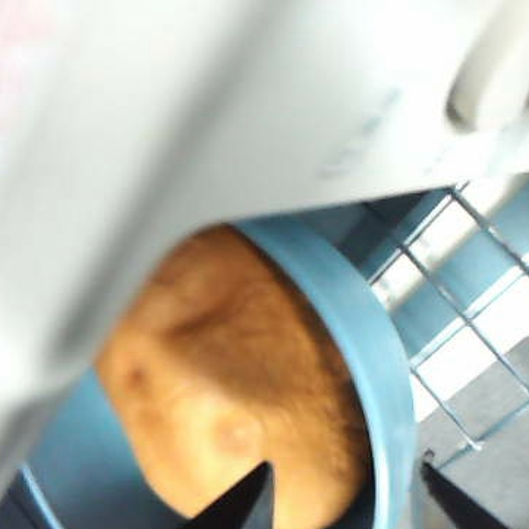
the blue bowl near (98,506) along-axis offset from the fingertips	2 inches
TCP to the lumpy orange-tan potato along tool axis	1 inch
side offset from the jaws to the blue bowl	left: 3 inches
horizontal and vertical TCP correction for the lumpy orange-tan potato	left: 1 inch, up: 1 inch
